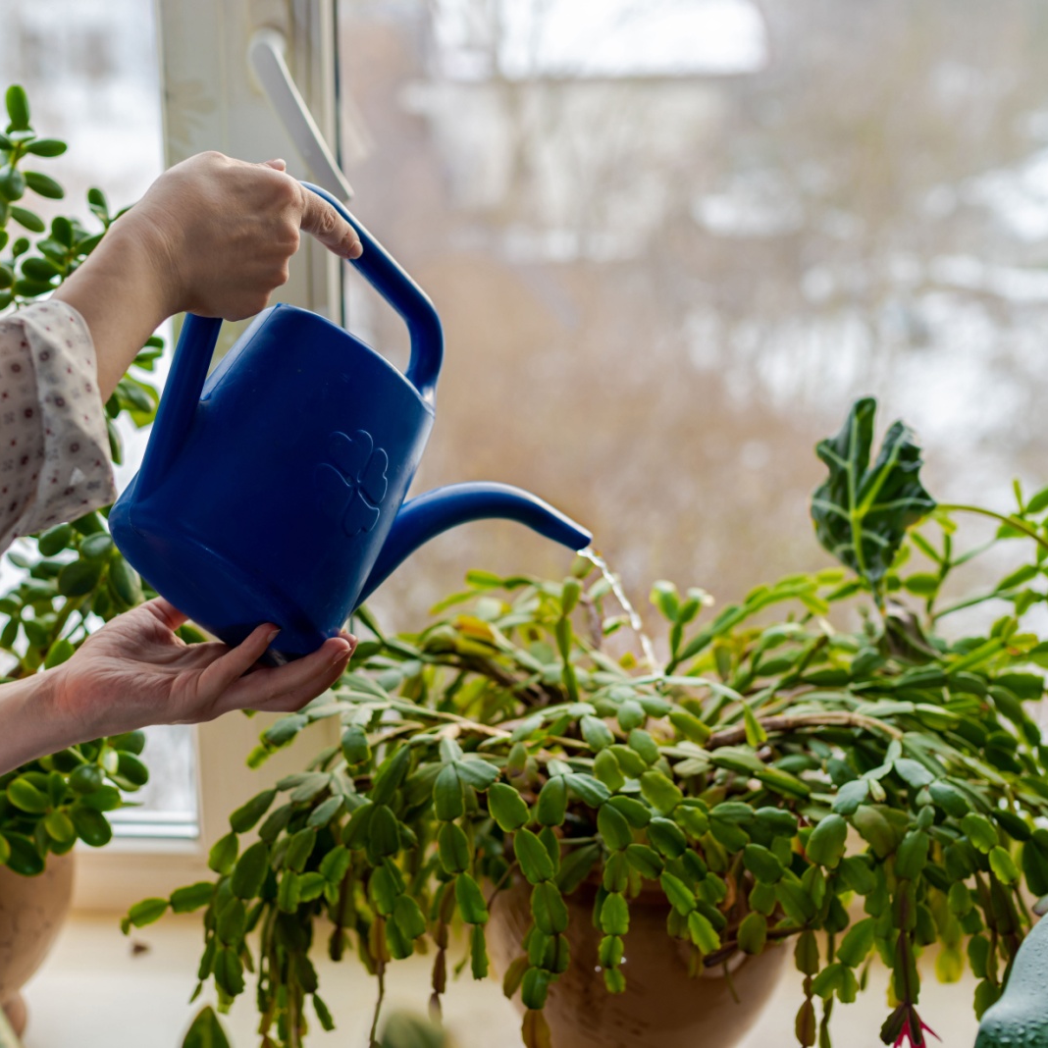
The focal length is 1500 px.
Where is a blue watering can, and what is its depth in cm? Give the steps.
Pixel: (297, 468)
Edges: (156, 586), (439, 355)
Span in the image = √((439 - 156)² + (586 - 355)²) = 365 px
Real span ≈ 16.4 cm
Distance from the camera = focal length × real span / span in the image = 1500 × 16.4 / 365 = 67.4 cm
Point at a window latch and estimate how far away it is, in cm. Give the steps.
Pixel: (294, 112)
Edges: (255, 30), (340, 199)
Span in the image = √((340 - 255)² + (199 - 30)²) = 189 px
Real span ≈ 13.3 cm
Distance from the camera = focal length × real span / span in the image = 1500 × 13.3 / 189 = 105.6 cm
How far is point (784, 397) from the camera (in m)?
1.185
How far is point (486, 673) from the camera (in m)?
1.040
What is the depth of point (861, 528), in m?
1.028
